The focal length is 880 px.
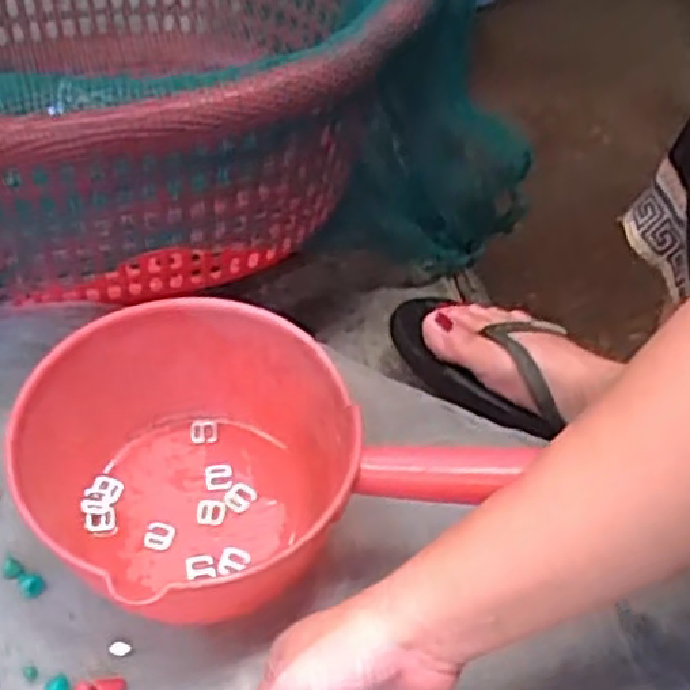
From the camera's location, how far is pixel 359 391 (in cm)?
58.9

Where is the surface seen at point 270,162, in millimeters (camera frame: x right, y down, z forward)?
(-49, -109, 576)

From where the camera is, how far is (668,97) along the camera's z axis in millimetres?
1137

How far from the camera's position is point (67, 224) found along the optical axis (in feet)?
1.81

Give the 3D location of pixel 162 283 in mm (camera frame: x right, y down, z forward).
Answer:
(-135, -42, 651)

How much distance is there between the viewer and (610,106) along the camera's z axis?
3.677 feet

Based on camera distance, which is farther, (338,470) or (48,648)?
(338,470)

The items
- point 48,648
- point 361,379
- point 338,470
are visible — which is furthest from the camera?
point 361,379

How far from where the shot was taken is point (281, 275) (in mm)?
686

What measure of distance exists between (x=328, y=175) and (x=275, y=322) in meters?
0.17

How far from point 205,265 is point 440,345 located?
183 millimetres

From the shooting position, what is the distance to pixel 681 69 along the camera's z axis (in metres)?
1.18

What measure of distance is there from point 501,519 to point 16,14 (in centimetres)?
67.1

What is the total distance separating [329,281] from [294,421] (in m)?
0.18

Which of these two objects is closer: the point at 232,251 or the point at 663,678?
the point at 663,678

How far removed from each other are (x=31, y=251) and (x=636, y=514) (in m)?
0.40

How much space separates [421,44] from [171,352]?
24.5 centimetres

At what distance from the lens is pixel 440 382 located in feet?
1.99

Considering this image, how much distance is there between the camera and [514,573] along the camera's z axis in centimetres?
35.2

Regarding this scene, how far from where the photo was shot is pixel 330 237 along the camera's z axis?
694 millimetres

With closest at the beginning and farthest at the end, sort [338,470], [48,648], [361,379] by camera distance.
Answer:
[48,648] → [338,470] → [361,379]

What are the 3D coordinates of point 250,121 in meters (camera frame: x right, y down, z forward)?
(-0.056, -0.123, 0.528)
